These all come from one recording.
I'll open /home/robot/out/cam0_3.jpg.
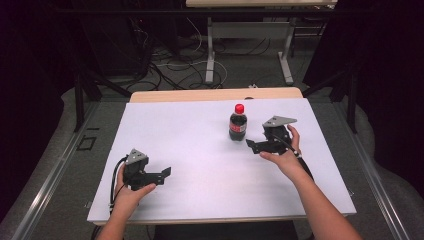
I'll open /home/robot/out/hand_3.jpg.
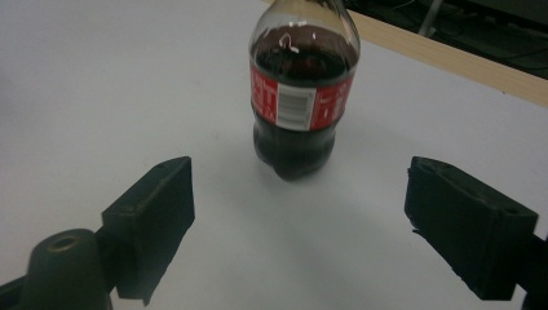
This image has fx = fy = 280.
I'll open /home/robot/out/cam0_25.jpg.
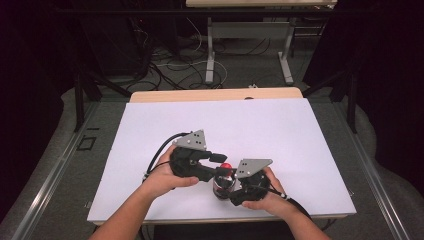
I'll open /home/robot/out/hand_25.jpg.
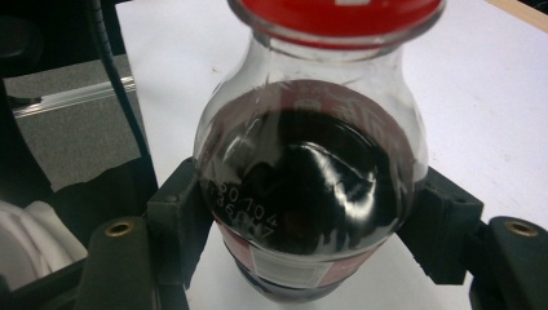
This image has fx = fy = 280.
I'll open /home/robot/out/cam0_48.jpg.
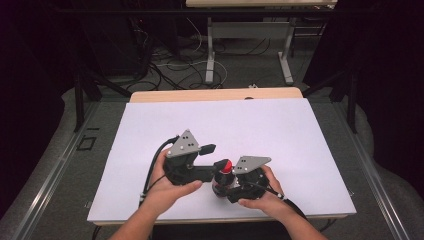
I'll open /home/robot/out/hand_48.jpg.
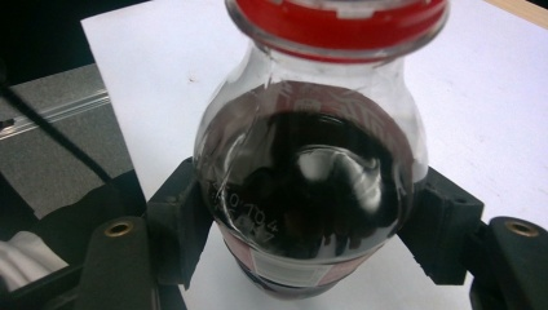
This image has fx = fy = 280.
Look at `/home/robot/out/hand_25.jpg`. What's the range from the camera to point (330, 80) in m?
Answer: Maybe 0.065 metres.
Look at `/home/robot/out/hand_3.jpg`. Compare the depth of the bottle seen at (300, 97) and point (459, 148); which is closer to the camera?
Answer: The bottle seen at (300, 97), by the look of it.
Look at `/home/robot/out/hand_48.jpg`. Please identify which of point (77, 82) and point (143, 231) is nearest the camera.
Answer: Looks like point (143, 231).
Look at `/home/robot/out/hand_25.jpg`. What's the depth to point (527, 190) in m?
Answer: Somewhere near 0.216 metres.
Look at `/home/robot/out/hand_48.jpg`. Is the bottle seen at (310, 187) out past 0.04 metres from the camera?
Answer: Yes.
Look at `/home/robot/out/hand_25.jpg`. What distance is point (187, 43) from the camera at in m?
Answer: Close to 0.337 metres.
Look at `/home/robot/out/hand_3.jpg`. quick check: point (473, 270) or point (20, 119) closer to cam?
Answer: Closer: point (473, 270)
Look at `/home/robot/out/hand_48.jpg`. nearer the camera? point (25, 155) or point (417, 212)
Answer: It's point (417, 212).
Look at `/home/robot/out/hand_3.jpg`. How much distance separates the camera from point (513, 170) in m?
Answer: 0.235 metres from the camera.
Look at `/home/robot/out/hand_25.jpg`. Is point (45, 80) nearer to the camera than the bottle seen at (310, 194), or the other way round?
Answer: It's the bottle seen at (310, 194).
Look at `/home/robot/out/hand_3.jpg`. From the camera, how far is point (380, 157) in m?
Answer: Approximately 0.240 metres.
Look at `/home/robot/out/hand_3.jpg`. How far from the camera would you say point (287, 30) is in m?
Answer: Depth: 0.156 metres.
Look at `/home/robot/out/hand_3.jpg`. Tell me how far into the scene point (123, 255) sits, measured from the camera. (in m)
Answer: 0.067 metres, roughly.
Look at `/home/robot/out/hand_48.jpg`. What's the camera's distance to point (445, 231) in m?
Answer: The depth is 0.074 metres.
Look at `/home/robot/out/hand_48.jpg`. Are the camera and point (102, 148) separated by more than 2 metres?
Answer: No.
